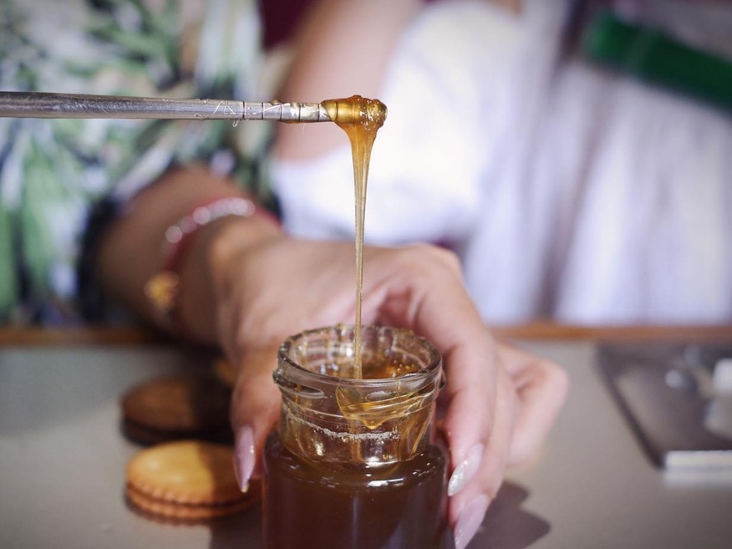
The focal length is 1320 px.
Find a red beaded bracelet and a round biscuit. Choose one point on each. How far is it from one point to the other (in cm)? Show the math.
Red beaded bracelet: at (178, 246), depth ≈ 61.9 cm
Round biscuit: at (185, 508), depth ≈ 44.5 cm
Gap in the image plane ≈ 9.5 cm
Depth gap = 61.9 - 44.5 = 17.4 cm
Distance = √(gap in the image plane² + depth gap²) = √(9.5² + 17.4²) = 19.8 cm
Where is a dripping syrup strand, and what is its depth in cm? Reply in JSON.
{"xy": [361, 141], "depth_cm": 39.5}
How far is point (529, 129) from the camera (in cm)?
74.8
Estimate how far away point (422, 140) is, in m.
0.732
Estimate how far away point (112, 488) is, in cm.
46.2
